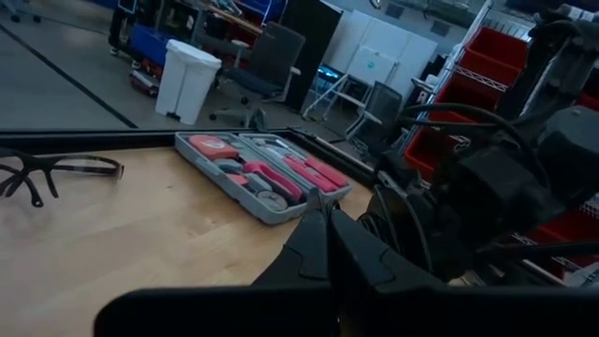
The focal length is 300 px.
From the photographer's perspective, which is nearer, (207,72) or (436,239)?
(436,239)

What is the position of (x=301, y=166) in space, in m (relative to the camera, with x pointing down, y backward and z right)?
(-0.009, -0.536, 0.001)

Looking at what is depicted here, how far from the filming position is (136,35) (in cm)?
300.5

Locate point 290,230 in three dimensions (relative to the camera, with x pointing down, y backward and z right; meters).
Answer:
(0.074, -0.374, -0.013)

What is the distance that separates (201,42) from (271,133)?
10.098 feet

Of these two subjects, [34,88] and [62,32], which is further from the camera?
[62,32]

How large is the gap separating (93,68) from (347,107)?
124.42 inches

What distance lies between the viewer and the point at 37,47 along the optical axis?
9.016ft

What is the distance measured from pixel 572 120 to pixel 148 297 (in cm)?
33.6

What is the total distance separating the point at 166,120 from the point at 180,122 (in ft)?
0.443

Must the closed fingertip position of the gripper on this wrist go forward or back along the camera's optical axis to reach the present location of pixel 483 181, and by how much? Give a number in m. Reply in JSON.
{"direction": "forward", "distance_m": 0.126}

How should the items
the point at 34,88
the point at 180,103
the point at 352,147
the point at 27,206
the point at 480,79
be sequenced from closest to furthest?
the point at 27,206 < the point at 480,79 < the point at 34,88 < the point at 180,103 < the point at 352,147

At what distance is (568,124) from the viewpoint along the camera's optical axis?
247 millimetres

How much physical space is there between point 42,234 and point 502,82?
1.939 m

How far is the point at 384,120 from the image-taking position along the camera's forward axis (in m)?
3.351

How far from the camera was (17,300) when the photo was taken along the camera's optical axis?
177 mm

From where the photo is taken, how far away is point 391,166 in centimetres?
29.9

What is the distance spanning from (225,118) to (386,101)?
180.1cm

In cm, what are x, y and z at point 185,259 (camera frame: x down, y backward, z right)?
(7.7, -26.1, -10.0)

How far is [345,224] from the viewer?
91mm

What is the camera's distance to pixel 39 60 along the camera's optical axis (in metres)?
2.500

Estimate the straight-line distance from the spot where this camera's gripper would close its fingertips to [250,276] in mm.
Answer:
191

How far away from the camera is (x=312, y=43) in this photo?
12.087ft

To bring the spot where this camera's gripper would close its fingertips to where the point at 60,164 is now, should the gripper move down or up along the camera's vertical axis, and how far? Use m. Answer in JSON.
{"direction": "up", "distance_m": 0.026}

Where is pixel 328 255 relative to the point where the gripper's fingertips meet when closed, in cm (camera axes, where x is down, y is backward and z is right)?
(0.1, 3.6, -0.3)

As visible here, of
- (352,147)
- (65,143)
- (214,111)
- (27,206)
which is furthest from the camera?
(352,147)
